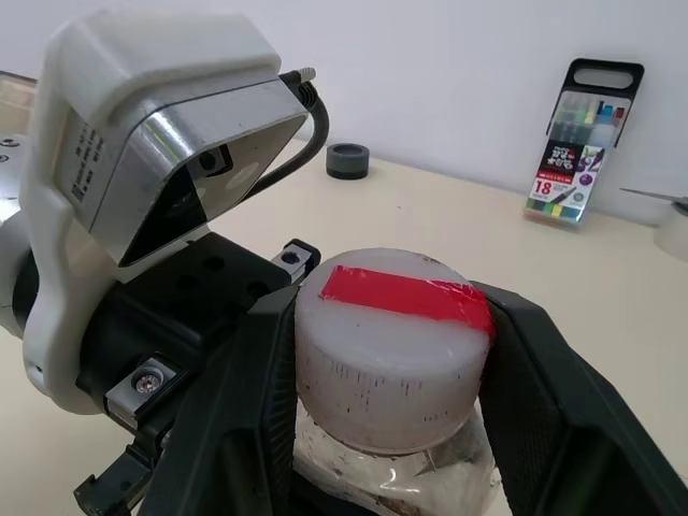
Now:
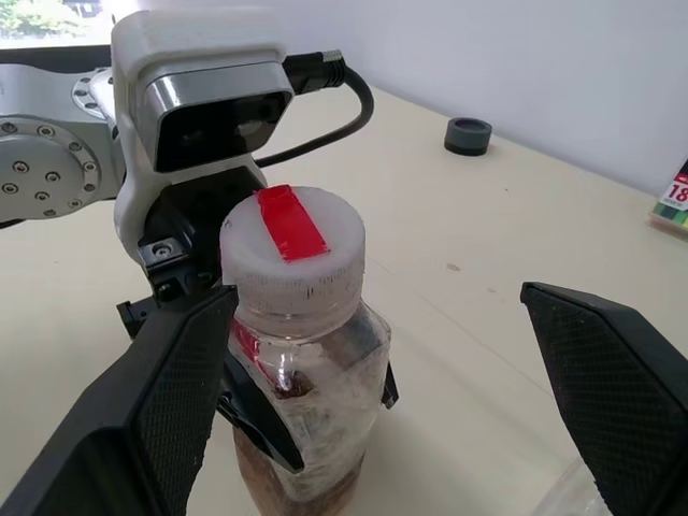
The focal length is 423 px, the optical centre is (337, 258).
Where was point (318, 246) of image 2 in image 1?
moved
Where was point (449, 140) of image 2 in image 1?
[331, 166]
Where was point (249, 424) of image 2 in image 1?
out of view
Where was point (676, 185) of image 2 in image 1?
[539, 181]
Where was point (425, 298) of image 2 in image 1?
hidden
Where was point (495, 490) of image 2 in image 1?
out of view
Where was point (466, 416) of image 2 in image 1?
hidden
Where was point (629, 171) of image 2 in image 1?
[493, 174]
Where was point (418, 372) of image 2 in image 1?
hidden
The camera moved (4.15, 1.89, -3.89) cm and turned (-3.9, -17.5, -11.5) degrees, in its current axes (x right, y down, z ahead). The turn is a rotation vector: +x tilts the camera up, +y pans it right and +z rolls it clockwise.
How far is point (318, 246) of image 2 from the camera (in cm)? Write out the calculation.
Same point in image 1: it moved, so can't triangulate
Depth by eye ~ 11.4 cm
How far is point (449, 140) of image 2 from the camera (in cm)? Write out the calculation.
Same point in image 1: (331, 166)
Lens distortion: small
Corrected for the turn = (331, 166) rotated by (3.9, 17.5, 11.5) degrees = (487, 144)
Parallax in x = 487 - 449 = 38 px
Pixels from centre = 487 - 337 = 150 px
Depth = (focal length * move right - pixels from centre * move ahead) / parallax = (423 * 4.15 - 150 * (-3.89)) / 38 = (1755.45 - (-583.5)) / 38 = 2338.95 / 38 = 61.6 cm
